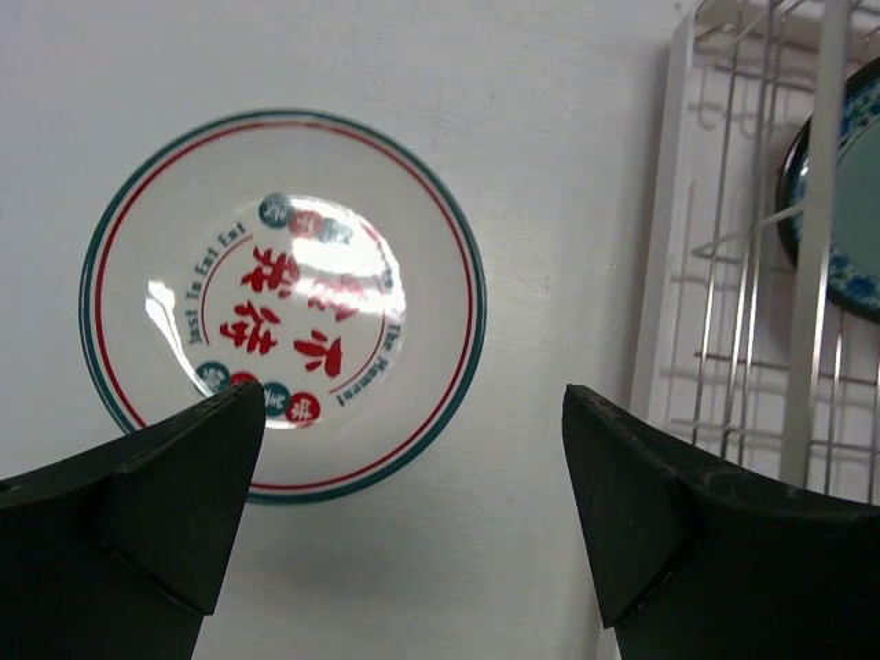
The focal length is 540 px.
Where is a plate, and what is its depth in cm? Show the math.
Location: (282, 250)
Endpoints: (111, 203), (463, 396)
Span in pixels = √((463 - 111)² + (396 - 203)²) = 401 px
Actual span ≈ 20.0 cm
Distance = focal length · actual span / span in pixels = 540 · 20.0 / 401 = 26.9 cm
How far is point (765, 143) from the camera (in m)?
0.327
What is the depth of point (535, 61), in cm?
32.5
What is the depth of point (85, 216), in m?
0.289
